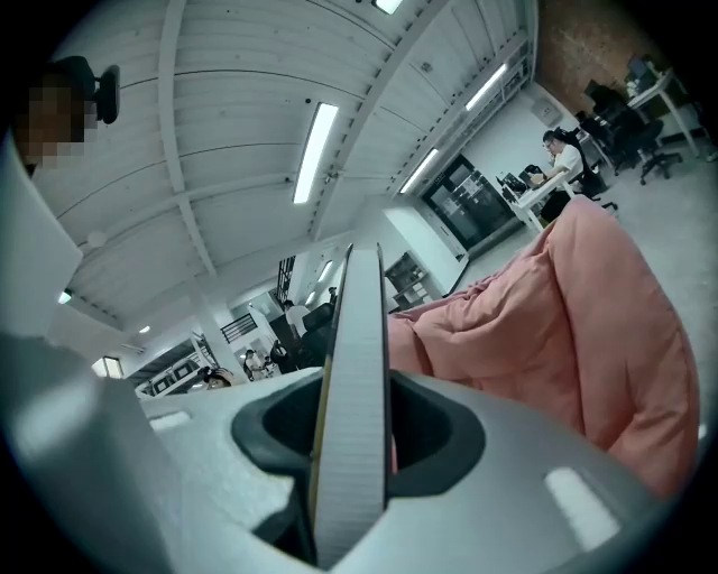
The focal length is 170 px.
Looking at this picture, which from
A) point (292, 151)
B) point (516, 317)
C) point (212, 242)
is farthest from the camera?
point (212, 242)

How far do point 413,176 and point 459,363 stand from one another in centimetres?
411.6

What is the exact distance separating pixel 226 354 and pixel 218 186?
2.265 meters

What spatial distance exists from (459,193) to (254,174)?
5.140 meters

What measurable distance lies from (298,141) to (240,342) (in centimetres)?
590.5

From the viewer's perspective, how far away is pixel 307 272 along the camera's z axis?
462.1 centimetres

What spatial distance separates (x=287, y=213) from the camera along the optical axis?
8.797ft

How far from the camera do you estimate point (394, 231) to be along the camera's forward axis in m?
3.625

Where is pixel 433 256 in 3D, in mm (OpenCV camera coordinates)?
(1711, -723, 3707)

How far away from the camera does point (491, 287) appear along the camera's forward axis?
312 millimetres

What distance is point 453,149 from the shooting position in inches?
136.47

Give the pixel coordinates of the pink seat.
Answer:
(561, 326)

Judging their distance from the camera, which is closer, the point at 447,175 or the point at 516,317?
the point at 516,317

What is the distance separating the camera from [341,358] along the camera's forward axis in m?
0.081

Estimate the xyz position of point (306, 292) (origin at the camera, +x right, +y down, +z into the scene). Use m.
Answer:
(-1.617, 0.146, 5.031)

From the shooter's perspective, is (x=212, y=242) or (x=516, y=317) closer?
(x=516, y=317)

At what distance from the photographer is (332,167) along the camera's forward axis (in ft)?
7.749

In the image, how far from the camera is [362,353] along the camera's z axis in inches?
3.25
